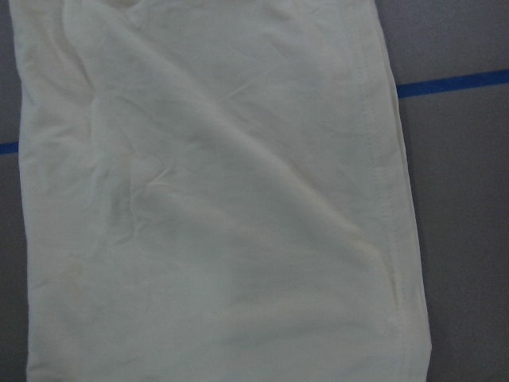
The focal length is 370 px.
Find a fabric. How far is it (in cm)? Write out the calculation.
Pixel: (218, 207)
Endpoints: (22, 191), (409, 191)
Span in pixels = 409 - 22 = 387 px
Physical span ≈ 31.1 cm
Distance from the camera = focal length · physical span / span in pixels = 370 · 31.1 / 387 = 29.7 cm
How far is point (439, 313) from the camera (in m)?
0.253
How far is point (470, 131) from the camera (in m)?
0.258
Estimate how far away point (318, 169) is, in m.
0.274
